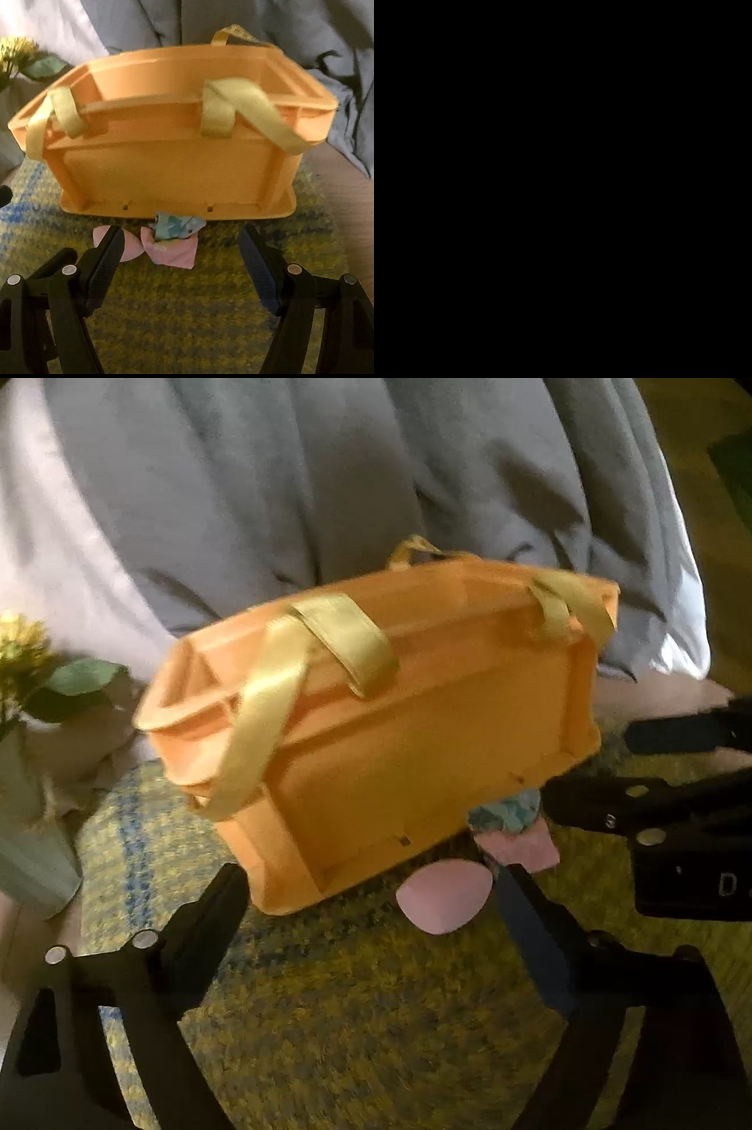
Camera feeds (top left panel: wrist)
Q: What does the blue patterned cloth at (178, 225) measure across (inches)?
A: I'd put it at 0.8 in.
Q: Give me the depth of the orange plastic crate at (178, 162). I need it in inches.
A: 6.9 in or so.
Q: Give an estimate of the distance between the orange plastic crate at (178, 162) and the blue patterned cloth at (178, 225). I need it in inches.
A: They're about 2.3 in apart.
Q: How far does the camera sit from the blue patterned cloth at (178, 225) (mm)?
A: 187 mm.
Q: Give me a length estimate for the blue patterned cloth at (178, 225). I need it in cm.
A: Roughly 5.0 cm at its longest.
